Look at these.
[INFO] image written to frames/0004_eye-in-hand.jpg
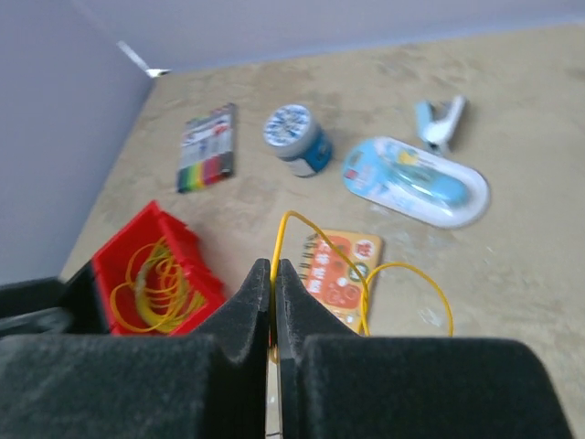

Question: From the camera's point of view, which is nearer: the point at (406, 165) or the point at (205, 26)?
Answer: the point at (406, 165)

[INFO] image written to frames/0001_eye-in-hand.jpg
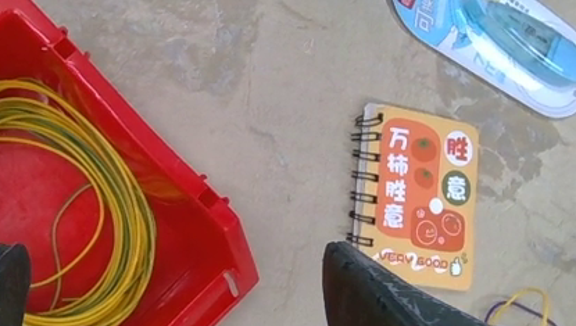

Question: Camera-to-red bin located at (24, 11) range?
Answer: 23.4 centimetres

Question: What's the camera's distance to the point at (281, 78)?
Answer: 36.2 centimetres

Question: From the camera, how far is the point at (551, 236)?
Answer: 42.4 centimetres

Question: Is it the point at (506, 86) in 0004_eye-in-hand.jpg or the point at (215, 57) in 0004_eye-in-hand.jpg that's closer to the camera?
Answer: the point at (506, 86) in 0004_eye-in-hand.jpg

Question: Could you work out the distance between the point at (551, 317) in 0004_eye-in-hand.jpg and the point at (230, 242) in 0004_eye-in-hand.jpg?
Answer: 35.8 centimetres

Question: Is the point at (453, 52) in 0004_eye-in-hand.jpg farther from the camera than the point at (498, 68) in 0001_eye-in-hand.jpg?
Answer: yes

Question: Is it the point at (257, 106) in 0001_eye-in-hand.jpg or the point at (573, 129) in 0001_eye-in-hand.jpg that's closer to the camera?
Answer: the point at (257, 106) in 0001_eye-in-hand.jpg

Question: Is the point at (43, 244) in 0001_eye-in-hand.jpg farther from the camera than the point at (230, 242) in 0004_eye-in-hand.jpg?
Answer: no

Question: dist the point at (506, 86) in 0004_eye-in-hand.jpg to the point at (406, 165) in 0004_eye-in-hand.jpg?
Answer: 13.9 centimetres

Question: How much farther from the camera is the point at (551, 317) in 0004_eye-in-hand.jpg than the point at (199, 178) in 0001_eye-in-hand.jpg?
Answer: 7.6 centimetres

